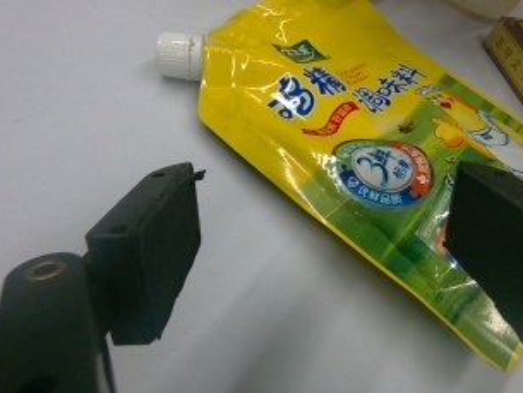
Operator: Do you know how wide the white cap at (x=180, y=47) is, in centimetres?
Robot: roughly 2.0 centimetres
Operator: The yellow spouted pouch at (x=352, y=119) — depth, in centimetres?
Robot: roughly 17.2 centimetres
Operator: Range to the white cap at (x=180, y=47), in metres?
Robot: roughly 0.168 metres
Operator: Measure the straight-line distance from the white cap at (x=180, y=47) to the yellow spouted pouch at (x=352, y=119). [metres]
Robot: roughly 0.085 metres
